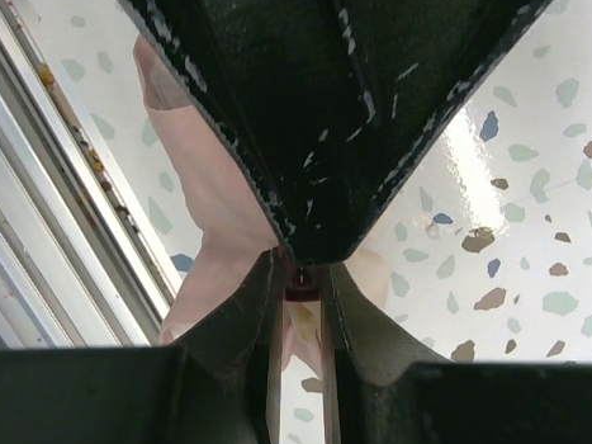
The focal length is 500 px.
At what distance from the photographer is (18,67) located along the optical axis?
271mm

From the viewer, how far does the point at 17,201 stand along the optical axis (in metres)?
0.295

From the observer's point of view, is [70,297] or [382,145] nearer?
[382,145]

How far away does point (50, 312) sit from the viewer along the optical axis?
1.048 ft

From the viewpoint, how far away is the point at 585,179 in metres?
0.268

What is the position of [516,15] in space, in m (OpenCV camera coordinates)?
(0.029, -0.027, 0.063)

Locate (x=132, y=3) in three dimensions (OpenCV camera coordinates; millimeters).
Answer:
(-20, -27, 60)

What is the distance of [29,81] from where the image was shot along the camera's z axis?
0.899ft

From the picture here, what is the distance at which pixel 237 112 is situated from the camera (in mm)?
78

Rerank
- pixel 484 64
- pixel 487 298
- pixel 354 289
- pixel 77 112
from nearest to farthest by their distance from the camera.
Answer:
pixel 484 64
pixel 354 289
pixel 77 112
pixel 487 298

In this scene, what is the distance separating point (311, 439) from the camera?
0.344 m

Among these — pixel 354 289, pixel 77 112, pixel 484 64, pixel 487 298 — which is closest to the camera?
pixel 484 64

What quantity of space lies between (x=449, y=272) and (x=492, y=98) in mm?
102

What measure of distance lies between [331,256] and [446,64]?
46 millimetres

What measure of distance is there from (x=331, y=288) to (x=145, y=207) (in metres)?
0.205

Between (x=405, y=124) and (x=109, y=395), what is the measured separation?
0.202ft

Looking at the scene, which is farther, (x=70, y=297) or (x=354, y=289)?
(x=70, y=297)

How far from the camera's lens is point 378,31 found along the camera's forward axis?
0.227ft

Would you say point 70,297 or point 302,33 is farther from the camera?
point 70,297

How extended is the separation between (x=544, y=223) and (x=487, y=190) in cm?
3.9

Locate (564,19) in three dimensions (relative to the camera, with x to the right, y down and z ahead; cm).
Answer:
(13.4, -10.1, 24.1)

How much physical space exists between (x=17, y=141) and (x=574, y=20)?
0.306m

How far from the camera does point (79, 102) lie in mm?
274
